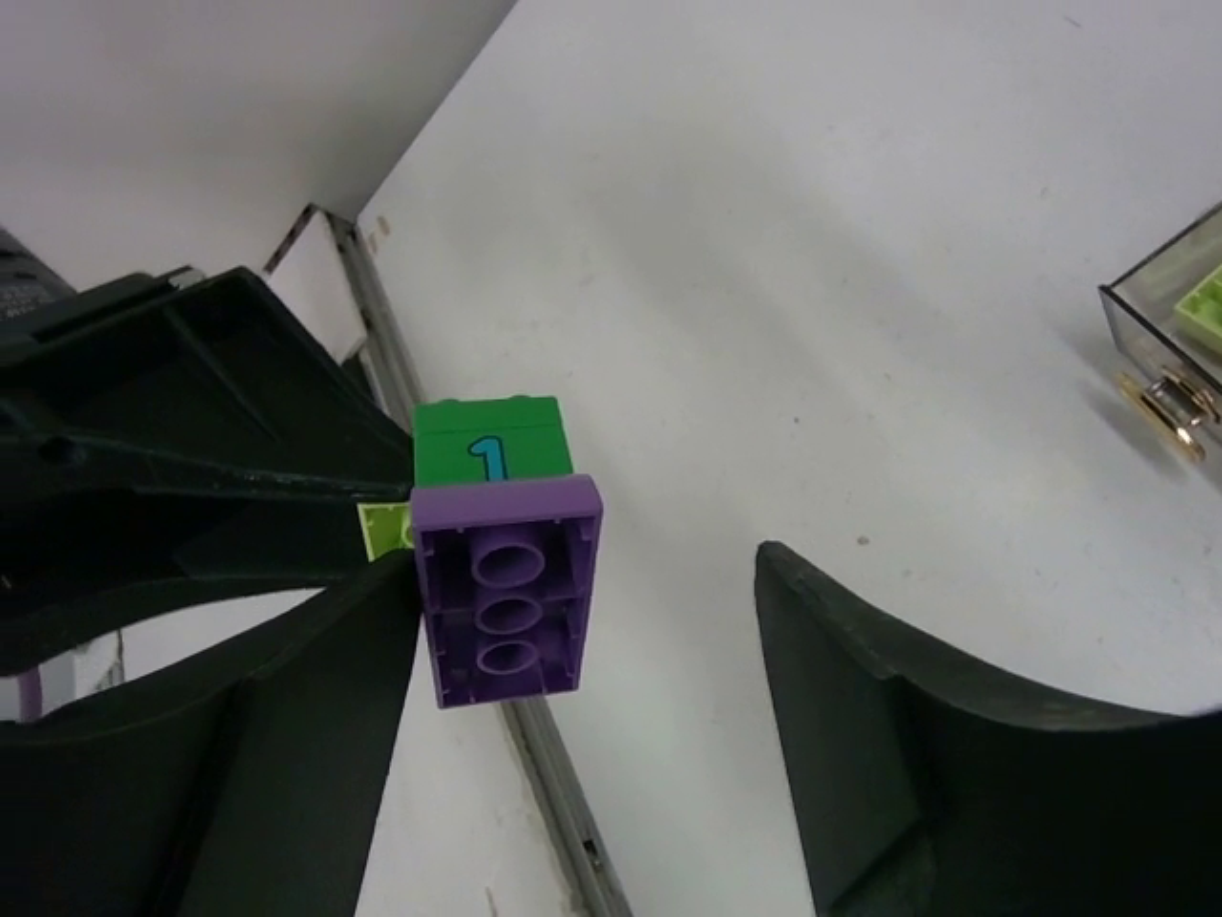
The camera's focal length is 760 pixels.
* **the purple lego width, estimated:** 3 cm
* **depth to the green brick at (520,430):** 15 cm
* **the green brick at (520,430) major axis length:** 3 cm
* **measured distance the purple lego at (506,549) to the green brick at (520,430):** 3 cm
